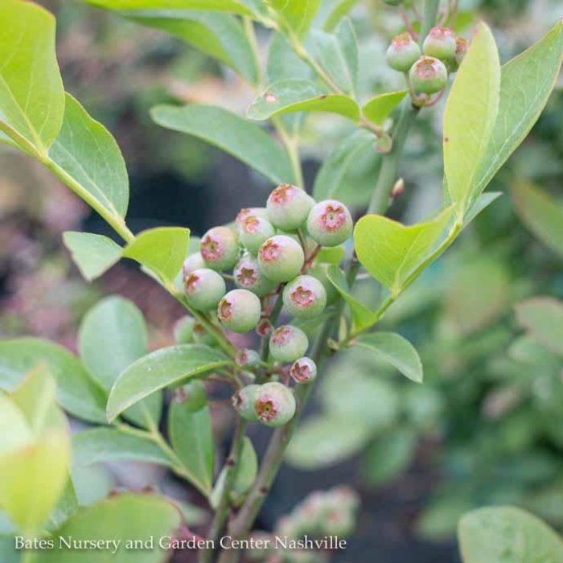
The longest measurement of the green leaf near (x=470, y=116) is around 1.5 in.
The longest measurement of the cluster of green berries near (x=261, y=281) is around 2.0 in.
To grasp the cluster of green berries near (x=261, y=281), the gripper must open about 1.3 in.
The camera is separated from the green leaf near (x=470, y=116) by 10.2 in.
